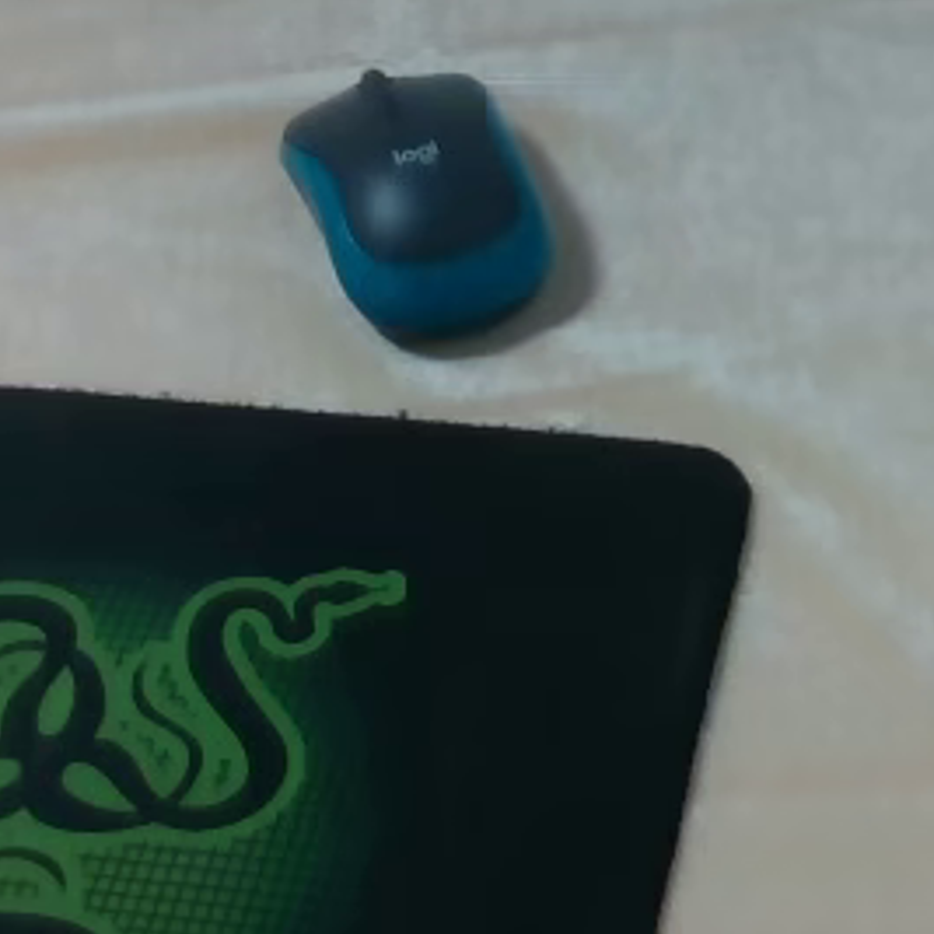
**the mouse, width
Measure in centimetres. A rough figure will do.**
5

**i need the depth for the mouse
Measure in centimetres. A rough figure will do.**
51

